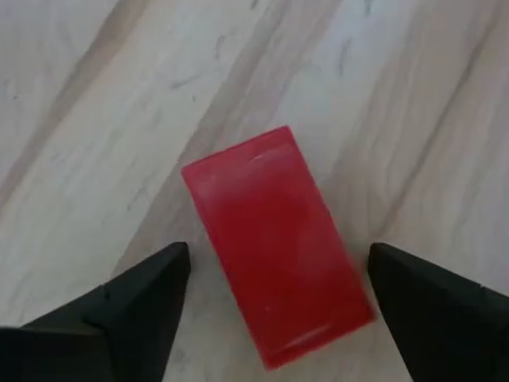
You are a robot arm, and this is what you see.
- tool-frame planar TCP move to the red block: left by 0 cm; up by 1 cm
